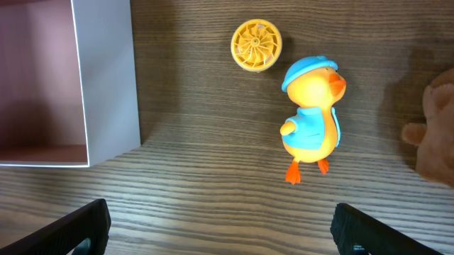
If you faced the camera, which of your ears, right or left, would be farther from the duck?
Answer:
right
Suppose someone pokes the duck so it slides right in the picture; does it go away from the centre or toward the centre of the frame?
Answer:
away from the centre
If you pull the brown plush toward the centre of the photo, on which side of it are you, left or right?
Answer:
left
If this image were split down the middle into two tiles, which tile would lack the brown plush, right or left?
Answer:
left
